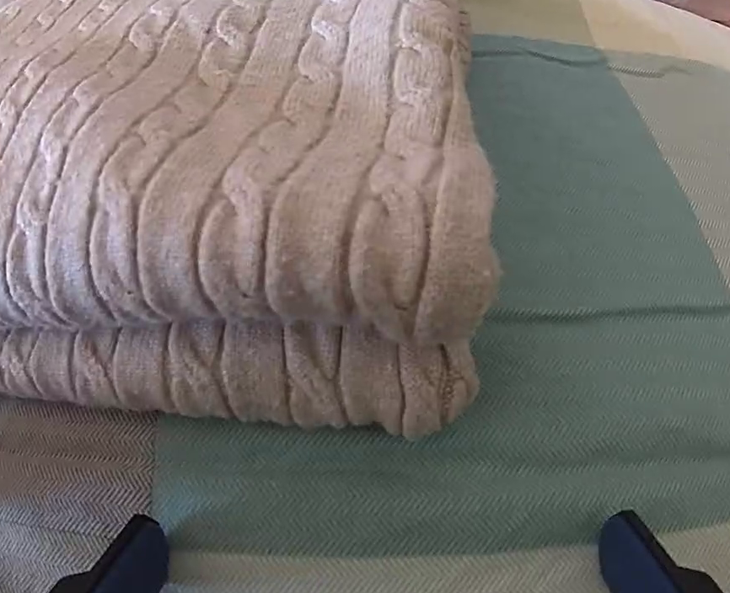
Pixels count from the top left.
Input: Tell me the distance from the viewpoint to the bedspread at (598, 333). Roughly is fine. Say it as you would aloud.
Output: One hundred thirty-nine millimetres.
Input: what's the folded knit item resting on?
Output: a flat checked fabric, maybe a bed cover
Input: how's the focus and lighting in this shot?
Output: soft and slightly blurry, evenly lit
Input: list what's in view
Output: folded cable-knit fabric, checked cloth, two dark gripper tips
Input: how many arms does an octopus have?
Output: eight
